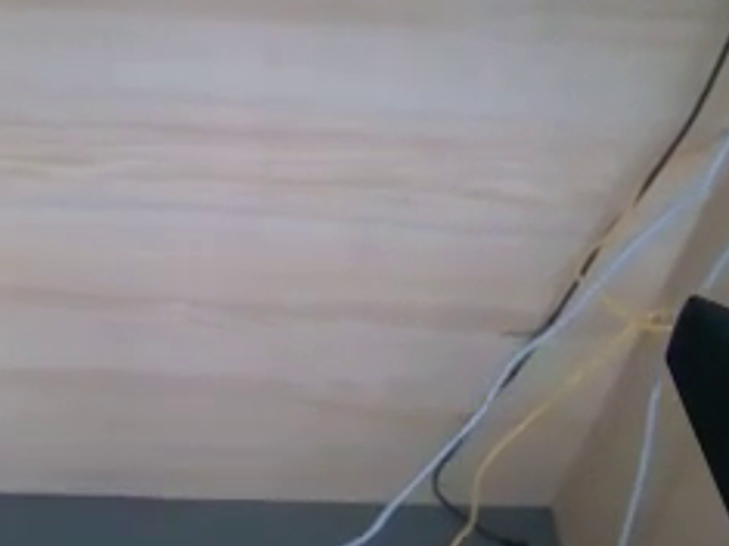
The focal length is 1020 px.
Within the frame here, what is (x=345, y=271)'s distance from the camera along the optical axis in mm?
982

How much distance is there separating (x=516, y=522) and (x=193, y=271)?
1.646 ft

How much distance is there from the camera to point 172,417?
3.531 ft

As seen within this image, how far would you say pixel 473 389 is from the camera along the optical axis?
110.9cm

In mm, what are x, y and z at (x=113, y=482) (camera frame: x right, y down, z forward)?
(-279, 237, 1133)

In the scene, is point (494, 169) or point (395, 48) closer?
point (395, 48)

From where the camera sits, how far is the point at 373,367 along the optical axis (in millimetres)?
1070

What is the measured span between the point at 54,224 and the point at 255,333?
0.227 metres

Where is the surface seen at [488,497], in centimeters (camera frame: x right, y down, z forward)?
(14.0, 26.5, 123.0)

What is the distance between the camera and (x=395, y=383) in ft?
3.570

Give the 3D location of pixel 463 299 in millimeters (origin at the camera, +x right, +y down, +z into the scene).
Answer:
(91, 31, 1026)

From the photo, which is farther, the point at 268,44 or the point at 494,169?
the point at 494,169

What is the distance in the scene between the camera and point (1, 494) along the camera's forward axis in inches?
43.30

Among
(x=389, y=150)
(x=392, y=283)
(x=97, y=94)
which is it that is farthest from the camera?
(x=392, y=283)

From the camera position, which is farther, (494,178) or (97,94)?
(494,178)

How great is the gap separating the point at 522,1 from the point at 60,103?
360 millimetres

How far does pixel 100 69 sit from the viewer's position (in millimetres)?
813

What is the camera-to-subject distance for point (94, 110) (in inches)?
32.84

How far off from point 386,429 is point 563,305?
23.1cm

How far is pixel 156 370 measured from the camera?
40.59 inches

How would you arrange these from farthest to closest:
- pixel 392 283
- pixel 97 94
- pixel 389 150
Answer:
pixel 392 283
pixel 389 150
pixel 97 94

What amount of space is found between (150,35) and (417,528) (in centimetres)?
64.1

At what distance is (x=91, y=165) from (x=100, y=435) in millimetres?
341
